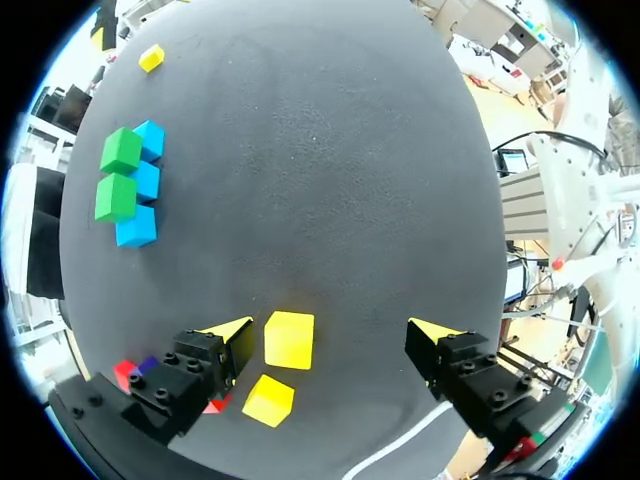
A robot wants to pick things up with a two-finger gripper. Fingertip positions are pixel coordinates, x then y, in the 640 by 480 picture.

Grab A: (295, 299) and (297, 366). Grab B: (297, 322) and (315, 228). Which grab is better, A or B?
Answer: A

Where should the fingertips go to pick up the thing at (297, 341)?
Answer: [[257, 331], [328, 336]]

